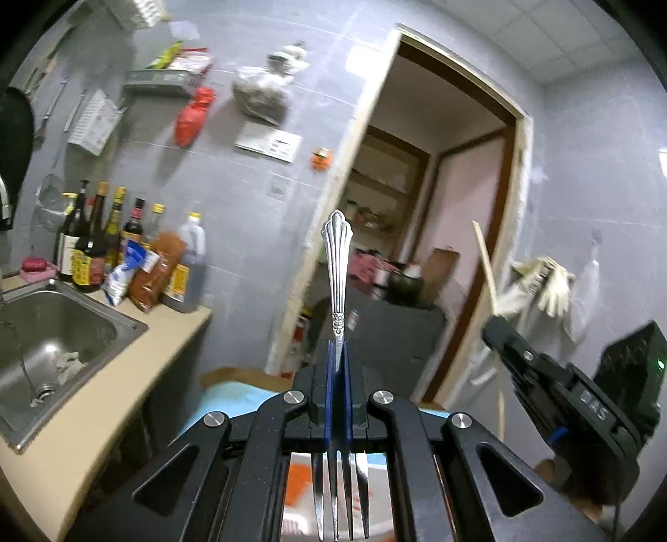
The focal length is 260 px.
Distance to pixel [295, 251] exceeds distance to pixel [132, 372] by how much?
~0.417 m
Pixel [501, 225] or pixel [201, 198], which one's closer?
pixel [201, 198]
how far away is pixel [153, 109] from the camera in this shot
~0.522 m
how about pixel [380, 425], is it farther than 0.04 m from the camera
yep
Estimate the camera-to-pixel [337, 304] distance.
~0.120 m
